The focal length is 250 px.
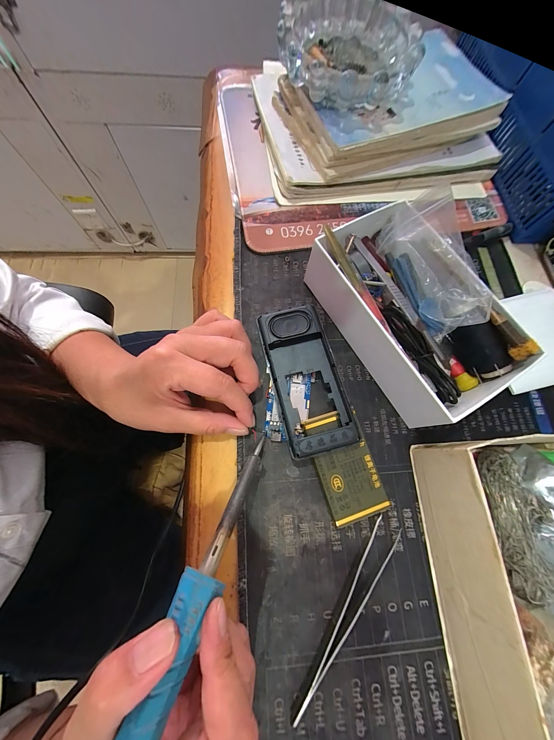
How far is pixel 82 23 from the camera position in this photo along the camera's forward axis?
489 millimetres

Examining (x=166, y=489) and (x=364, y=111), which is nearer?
(x=364, y=111)

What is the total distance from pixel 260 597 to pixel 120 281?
1315 millimetres

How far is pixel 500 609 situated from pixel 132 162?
115.1 centimetres

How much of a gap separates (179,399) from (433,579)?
0.227 metres

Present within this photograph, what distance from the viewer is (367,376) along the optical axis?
0.223m

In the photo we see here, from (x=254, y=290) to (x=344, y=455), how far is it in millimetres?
170

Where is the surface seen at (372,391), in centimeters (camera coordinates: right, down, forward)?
(8.4, 1.9, 21.9)

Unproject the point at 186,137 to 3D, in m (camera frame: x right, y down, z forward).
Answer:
(-0.252, -0.643, 0.692)

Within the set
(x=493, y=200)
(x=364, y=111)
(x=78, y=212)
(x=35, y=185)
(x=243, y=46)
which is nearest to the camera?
(x=364, y=111)

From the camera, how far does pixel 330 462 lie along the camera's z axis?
191mm

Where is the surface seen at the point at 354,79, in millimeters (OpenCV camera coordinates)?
(68, -255, 219)

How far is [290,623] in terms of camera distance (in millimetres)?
170

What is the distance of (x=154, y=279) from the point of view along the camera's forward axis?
115.7cm

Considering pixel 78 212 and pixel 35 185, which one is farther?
pixel 78 212

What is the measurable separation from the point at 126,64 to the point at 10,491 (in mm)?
837

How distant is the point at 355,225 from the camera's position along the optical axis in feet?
0.689

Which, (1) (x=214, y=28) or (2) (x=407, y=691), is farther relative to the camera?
(1) (x=214, y=28)

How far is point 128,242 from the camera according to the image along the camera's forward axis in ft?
3.433

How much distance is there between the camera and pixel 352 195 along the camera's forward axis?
275 mm

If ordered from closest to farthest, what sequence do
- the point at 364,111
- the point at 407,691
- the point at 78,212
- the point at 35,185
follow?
the point at 407,691 → the point at 364,111 → the point at 35,185 → the point at 78,212

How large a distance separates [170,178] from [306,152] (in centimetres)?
80.7

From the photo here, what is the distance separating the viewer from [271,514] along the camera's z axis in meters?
0.187
